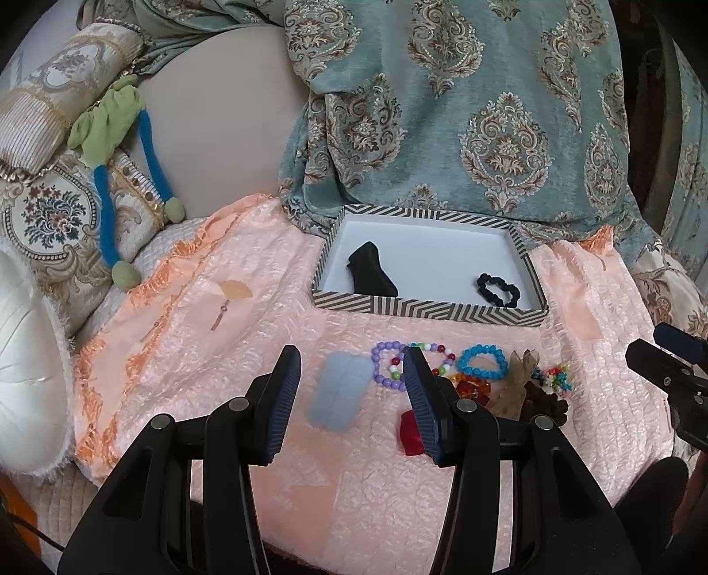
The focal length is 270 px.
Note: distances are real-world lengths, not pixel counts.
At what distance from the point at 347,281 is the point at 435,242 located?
179 mm

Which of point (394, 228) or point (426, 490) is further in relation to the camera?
point (394, 228)

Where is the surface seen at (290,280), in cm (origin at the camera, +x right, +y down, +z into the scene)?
(-8.5, -1.4, 38.5)

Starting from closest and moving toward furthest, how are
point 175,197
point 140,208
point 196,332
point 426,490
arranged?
point 426,490
point 196,332
point 140,208
point 175,197

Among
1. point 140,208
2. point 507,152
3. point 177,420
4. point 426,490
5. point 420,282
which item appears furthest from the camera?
point 140,208

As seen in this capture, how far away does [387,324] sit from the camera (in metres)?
0.345

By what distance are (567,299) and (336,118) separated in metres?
0.516

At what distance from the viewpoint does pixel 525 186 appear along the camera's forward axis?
1.492 feet

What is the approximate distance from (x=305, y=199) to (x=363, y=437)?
43.3 cm

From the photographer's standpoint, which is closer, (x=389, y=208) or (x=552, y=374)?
(x=552, y=374)

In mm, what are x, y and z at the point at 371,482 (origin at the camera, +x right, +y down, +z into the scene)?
(19, 175, 203)

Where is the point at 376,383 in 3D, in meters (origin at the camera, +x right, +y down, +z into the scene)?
(0.028, 0.101, 0.283)

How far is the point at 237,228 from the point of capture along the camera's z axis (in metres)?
0.506

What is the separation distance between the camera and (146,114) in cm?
48.3

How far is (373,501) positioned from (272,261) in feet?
1.248

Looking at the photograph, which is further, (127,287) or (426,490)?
(127,287)

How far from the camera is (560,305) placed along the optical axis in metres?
0.330

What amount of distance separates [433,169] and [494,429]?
1.703 ft

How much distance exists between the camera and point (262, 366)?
272mm

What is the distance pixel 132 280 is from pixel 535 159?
0.856 meters

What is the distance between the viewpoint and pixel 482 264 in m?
0.418

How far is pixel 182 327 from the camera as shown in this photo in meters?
0.343

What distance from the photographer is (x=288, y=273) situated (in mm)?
405
